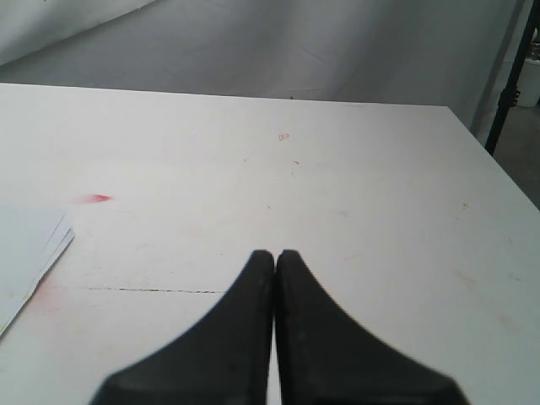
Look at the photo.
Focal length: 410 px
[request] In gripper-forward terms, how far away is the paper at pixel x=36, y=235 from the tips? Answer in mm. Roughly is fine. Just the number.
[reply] 238
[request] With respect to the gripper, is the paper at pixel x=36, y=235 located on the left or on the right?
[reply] left
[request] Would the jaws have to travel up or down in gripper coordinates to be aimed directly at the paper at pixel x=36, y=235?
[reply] down
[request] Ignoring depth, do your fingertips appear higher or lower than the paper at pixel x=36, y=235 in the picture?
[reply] lower
